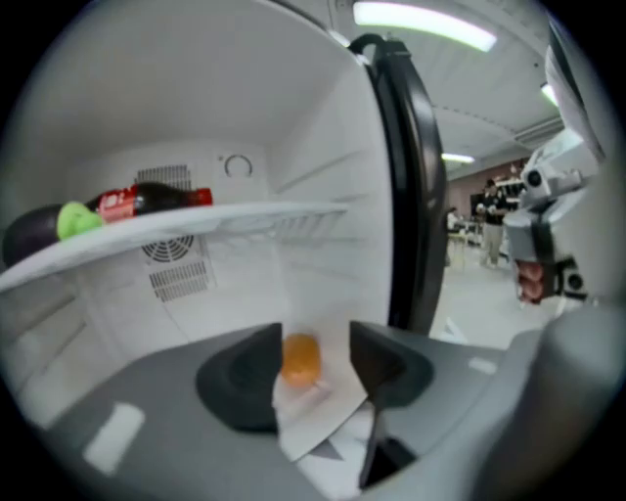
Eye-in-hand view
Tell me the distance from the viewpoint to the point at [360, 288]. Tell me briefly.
The point at [360, 288] sits about 146 mm away.
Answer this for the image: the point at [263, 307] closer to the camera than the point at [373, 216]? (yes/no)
no
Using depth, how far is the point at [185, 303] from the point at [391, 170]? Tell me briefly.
Close to 314 mm.
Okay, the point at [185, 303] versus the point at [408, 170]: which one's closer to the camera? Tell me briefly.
Pretty sure it's the point at [408, 170].
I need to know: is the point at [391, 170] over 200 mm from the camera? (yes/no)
no
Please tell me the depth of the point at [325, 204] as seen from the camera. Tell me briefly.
118 mm from the camera.
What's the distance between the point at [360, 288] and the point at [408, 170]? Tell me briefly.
Looks like 119 mm.
